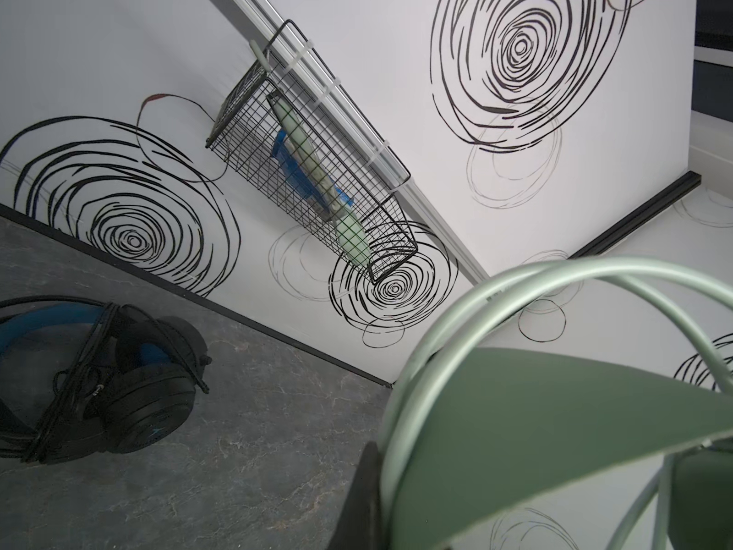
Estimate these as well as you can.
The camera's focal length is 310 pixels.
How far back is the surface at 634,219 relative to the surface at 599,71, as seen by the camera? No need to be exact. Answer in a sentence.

The gap is 9 inches.

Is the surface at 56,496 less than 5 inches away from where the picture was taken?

no

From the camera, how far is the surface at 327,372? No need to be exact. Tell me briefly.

Looks like 29 inches.

